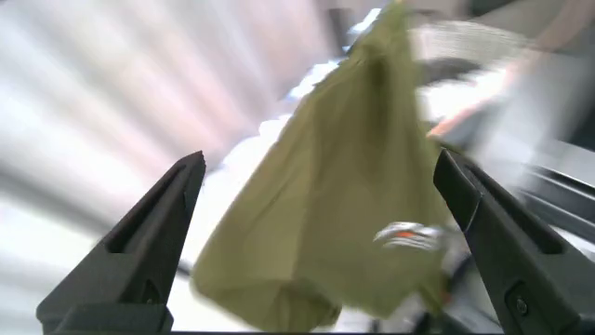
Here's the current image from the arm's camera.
Estimate depth: the spot at pixel x=213, y=166.
Answer:
Somewhere near 1.64 meters.
Estimate depth: the spot at pixel x=221, y=137.
Answer:
Somewhere near 1.59 meters.
Estimate depth: the spot at pixel x=258, y=91.
Answer:
Somewhere near 1.58 meters.
Estimate depth: the spot at pixel x=521, y=145.
Answer:
Somewhere near 1.16 meters.
Estimate depth: the spot at pixel x=484, y=137.
Answer:
Somewhere near 1.21 meters.
Estimate depth: the spot at pixel x=520, y=135.
Answer:
Somewhere near 1.18 meters.
Need depth of the spot at pixel x=58, y=251 from the camera.
Answer:
About 1.28 meters.
Distance of the spot at pixel x=520, y=135 relative to the spot at pixel x=213, y=166?
Answer:
approx 1.41 meters
